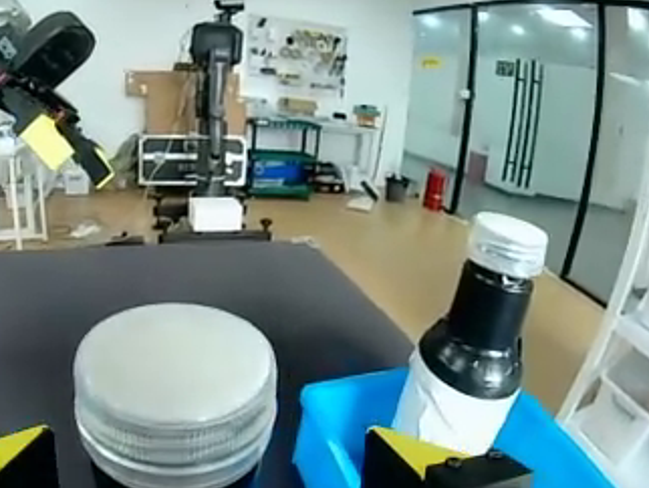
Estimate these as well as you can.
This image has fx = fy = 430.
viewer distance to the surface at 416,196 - 499.1cm
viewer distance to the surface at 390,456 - 10.1cm
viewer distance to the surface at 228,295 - 51.0cm
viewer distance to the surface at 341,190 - 454.4cm
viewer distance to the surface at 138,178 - 365.4cm
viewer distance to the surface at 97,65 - 348.7cm
